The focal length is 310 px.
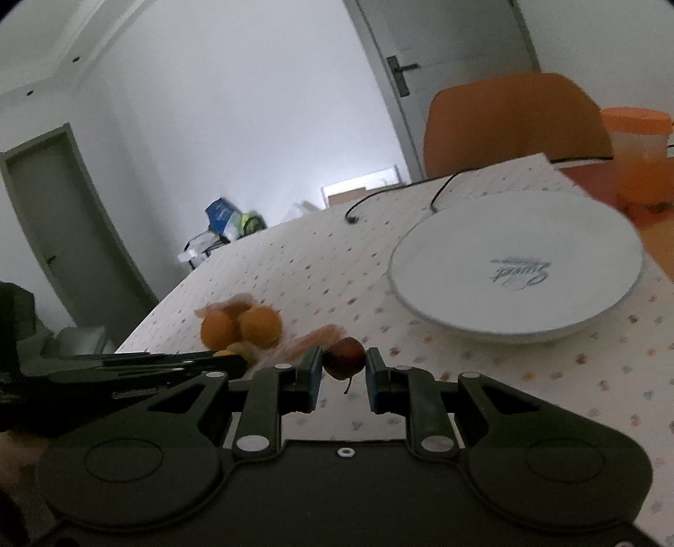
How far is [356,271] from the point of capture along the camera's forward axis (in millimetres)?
338

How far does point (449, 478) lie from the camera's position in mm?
46

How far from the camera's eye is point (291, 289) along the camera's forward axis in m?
0.361

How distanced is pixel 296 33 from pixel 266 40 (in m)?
0.186

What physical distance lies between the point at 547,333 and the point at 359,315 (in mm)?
161

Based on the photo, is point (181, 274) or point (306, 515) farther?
point (181, 274)

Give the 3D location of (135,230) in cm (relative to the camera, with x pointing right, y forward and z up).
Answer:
(-189.7, 234.1, 43.3)

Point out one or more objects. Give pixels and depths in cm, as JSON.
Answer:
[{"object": "empty white plate", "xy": [497, 320], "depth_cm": 19.6}, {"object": "dark red cherry", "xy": [343, 358], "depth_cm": 12.8}]

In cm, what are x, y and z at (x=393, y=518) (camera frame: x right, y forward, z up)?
(0.7, 3.8, -3.7)

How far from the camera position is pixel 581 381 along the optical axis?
0.135m

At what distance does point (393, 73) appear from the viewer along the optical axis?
1.354m

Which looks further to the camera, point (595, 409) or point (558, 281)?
point (558, 281)

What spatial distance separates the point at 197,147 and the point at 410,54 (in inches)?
57.40

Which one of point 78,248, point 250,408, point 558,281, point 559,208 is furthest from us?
point 78,248

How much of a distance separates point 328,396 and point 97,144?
304.6 cm

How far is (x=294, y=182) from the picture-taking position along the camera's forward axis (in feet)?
6.013

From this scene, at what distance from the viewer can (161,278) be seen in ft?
8.426

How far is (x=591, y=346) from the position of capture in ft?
0.487
